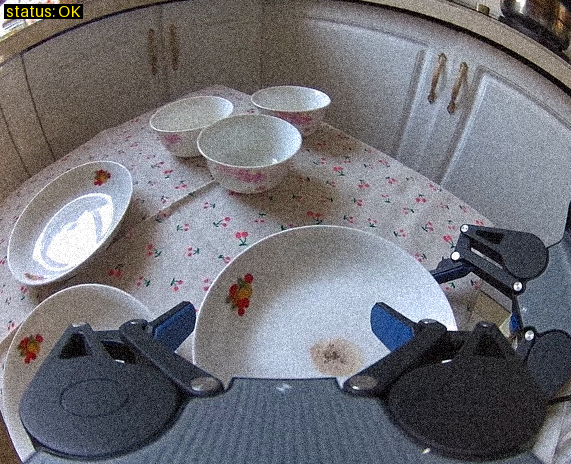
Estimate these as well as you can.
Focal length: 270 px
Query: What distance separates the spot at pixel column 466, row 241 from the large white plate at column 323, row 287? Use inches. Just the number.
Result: 5
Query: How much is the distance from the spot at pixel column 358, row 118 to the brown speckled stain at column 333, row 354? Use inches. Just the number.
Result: 29
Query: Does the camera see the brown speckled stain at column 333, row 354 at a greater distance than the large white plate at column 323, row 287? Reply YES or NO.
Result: NO
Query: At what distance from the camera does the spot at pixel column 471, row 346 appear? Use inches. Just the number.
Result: 3
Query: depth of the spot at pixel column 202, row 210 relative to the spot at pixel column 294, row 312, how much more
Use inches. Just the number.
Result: 3
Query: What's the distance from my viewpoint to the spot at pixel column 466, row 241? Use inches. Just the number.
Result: 7
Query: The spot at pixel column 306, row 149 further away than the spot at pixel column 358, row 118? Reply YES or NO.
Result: NO
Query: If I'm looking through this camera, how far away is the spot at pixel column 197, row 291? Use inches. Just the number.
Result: 8
